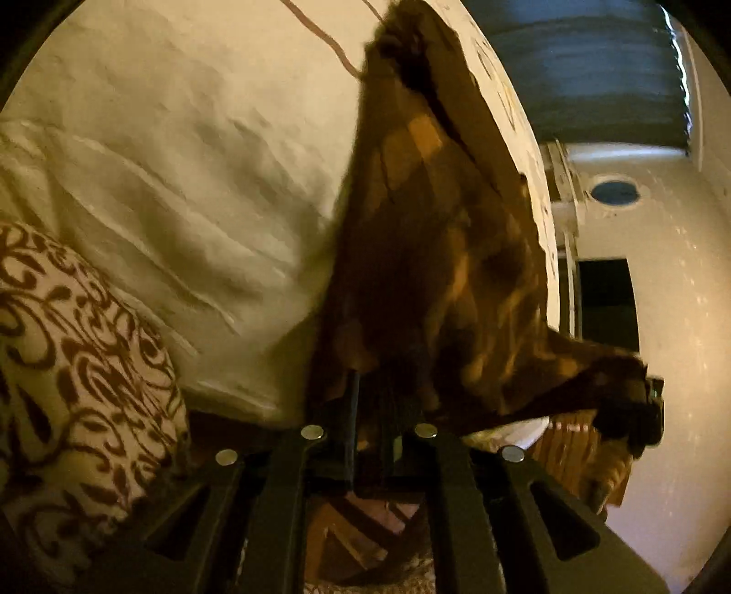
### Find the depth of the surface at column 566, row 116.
Approx. 1.93 meters.

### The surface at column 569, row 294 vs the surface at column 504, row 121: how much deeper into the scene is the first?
Approx. 1.29 meters.

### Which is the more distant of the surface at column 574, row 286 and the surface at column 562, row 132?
The surface at column 562, row 132.

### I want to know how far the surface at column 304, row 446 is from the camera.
Approx. 0.07 meters.

